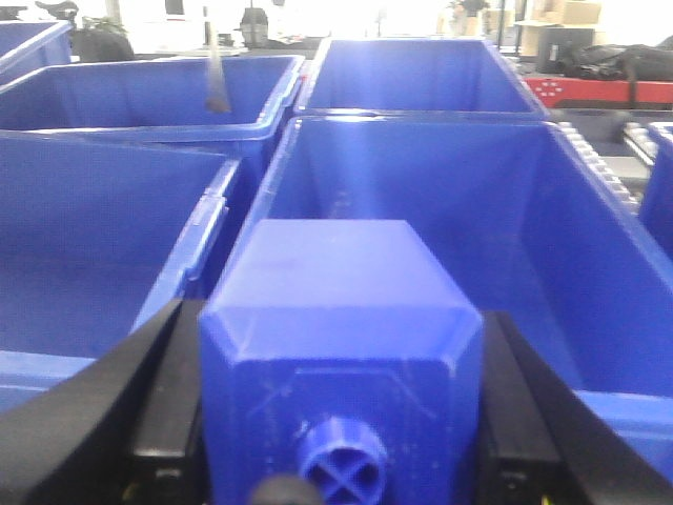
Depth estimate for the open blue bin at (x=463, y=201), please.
71.4 cm.
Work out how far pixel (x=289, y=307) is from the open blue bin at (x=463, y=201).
66.6 cm.
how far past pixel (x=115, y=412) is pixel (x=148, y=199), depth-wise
54.9 cm.
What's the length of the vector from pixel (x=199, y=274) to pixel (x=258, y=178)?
21.2 cm.
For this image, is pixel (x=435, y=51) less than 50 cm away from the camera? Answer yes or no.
No.
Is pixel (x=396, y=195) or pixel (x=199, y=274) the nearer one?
Pixel (x=199, y=274).
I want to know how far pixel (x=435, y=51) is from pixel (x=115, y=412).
106.7 cm.
